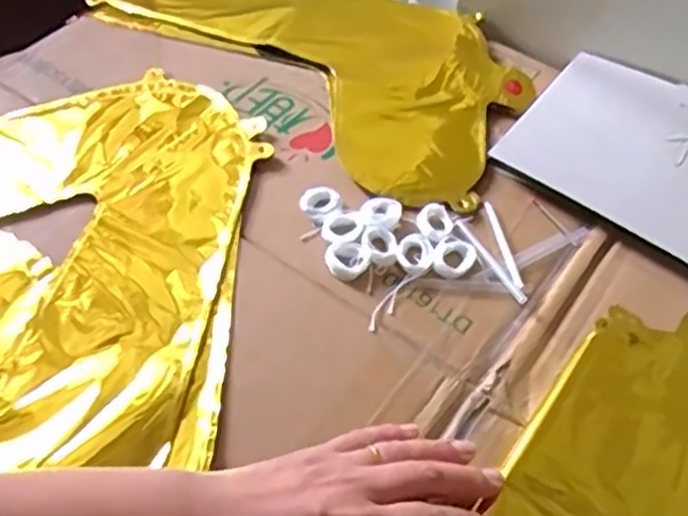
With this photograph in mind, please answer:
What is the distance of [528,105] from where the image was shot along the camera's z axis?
2.030 ft

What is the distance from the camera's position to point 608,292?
1.651 ft

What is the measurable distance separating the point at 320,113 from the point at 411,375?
24.8 centimetres

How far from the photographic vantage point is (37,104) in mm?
573

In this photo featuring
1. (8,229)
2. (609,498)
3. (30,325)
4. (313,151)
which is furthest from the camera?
(313,151)

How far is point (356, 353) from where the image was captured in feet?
1.506

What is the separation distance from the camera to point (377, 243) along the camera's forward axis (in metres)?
0.511

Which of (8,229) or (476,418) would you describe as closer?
(476,418)

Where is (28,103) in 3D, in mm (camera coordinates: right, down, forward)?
(-243, -119, 574)

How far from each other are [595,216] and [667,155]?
0.082 meters

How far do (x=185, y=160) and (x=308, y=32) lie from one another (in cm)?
19.2

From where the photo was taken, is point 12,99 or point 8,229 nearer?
point 8,229

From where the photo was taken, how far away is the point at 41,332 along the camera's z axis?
1.460 feet

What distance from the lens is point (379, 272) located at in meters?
0.497

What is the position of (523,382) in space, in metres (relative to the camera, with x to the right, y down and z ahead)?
(0.107, 0.074, 0.456)

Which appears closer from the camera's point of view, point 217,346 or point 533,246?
point 217,346

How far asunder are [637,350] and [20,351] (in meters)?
0.368

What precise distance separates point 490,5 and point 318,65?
181mm

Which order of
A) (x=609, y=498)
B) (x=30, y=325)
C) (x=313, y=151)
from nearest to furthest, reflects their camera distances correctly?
1. (x=609, y=498)
2. (x=30, y=325)
3. (x=313, y=151)

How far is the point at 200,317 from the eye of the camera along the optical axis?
458 mm

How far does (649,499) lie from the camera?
0.404m

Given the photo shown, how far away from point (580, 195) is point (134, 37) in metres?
0.405

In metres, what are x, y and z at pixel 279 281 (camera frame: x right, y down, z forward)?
(-0.042, 0.015, 0.492)
